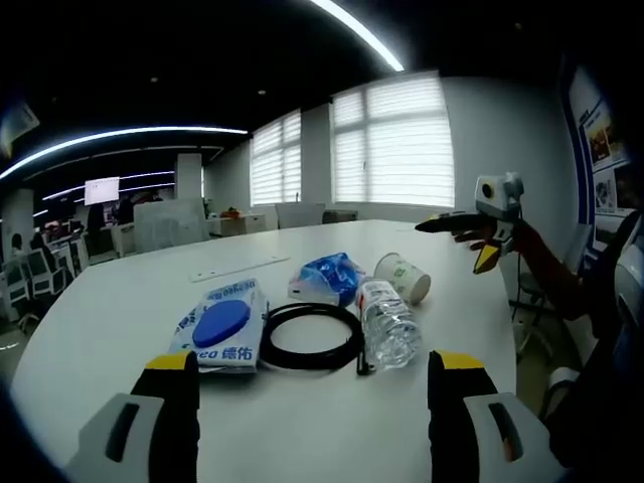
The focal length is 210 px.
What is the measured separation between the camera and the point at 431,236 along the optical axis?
3.287ft

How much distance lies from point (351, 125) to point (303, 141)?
0.931m

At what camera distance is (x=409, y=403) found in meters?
0.139

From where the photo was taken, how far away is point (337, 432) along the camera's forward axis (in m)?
0.120

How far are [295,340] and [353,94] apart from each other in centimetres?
329.0

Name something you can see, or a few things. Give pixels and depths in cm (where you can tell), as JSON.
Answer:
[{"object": "water bottle", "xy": [386, 320]}, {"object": "black cable coil", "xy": [311, 336]}, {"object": "crinkly blue bag", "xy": [330, 278], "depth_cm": 34.0}]

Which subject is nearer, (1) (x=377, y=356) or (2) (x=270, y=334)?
(1) (x=377, y=356)

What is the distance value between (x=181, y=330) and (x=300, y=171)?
348.6cm

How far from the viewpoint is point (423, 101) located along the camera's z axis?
179.4 centimetres

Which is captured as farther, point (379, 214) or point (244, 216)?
point (244, 216)

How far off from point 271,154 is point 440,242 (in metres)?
3.930

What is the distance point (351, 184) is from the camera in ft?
8.965

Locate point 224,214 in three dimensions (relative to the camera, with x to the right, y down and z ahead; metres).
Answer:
(-1.601, -0.704, 3.341)

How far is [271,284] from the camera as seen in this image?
42.5cm

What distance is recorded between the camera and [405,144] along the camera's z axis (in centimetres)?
211.7

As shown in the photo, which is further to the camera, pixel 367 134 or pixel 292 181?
pixel 292 181

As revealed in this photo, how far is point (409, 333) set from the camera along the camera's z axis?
0.600 feet

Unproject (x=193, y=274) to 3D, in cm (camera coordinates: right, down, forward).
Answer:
(-32.0, 4.6, 47.6)
